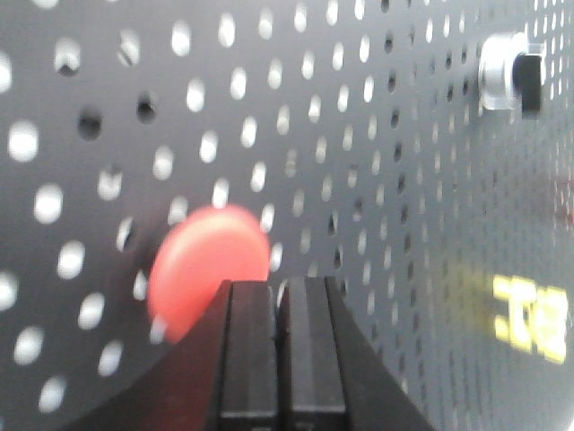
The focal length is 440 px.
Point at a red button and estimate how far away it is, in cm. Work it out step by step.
Location: (218, 246)
Endpoints: (148, 302), (258, 225)
Size in pixels = √((258 − 148)² + (302 − 225)²) = 134 px
True size ≈ 3.7 cm
Distance from the camera = focal length × true size / size in pixels = 440 × 3.7 / 134 = 12.1 cm
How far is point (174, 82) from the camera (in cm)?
13.0
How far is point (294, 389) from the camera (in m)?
0.07
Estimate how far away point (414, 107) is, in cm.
20.6
